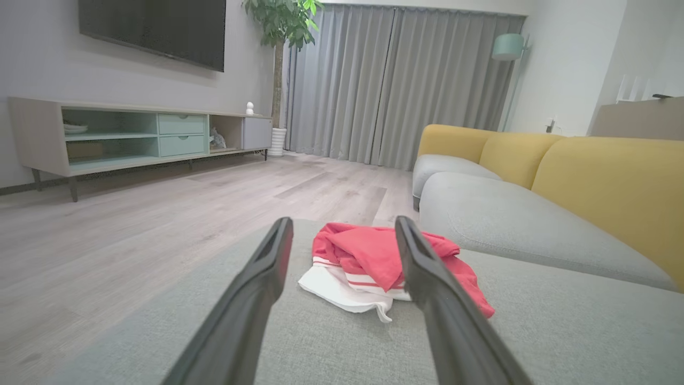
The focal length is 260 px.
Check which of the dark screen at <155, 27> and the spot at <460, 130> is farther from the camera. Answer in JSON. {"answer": "spot at <460, 130>"}
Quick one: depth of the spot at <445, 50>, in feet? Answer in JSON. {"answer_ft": 10.7}
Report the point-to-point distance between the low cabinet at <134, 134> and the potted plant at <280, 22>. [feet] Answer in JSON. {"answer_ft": 6.8}
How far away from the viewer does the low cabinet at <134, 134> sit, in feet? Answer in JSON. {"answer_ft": 5.1}
